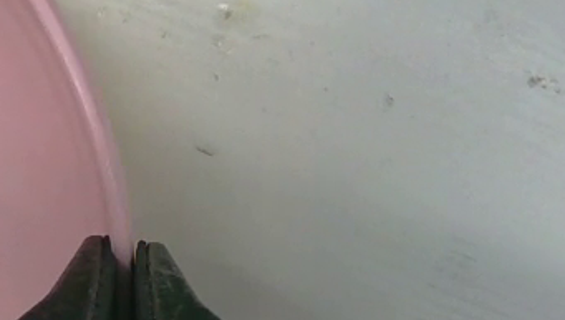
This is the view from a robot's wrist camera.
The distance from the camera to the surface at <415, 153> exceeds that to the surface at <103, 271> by 12 cm.
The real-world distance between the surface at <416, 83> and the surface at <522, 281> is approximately 7 cm.
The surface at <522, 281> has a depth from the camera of 24 cm.
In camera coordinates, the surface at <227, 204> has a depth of 23 cm.
